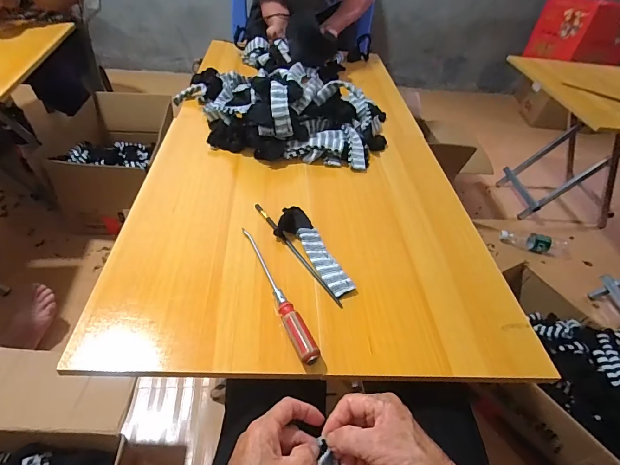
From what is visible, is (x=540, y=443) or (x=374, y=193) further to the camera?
(x=540, y=443)

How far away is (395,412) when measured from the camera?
0.339m

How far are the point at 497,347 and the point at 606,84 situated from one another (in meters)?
1.164

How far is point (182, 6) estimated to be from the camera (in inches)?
80.71

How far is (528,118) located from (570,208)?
2.854ft

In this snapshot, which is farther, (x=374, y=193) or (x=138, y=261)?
(x=374, y=193)

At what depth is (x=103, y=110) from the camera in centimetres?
138.4

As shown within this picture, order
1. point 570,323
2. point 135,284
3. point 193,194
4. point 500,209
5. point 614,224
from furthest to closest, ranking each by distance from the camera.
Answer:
1. point 614,224
2. point 500,209
3. point 570,323
4. point 193,194
5. point 135,284

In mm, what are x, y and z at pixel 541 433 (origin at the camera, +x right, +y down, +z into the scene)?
(495, 431, 783)

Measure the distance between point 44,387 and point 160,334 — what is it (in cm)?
35.1

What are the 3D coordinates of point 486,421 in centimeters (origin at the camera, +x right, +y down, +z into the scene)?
(42.7, 45.8, 88.1)

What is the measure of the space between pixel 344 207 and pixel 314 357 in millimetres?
309

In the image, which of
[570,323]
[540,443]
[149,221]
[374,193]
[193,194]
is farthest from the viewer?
[570,323]

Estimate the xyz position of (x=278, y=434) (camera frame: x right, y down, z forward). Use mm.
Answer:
(-30, 187, 328)

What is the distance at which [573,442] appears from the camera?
28.73 inches

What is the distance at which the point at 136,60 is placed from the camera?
2.184 meters

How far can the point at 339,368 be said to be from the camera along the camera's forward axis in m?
0.422

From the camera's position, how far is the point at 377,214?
64.3 cm

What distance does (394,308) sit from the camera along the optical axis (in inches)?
19.69

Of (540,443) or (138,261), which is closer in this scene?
(138,261)

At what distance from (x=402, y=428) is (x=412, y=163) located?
0.588 metres

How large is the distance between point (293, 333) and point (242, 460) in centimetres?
15.1

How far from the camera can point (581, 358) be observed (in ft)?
2.729
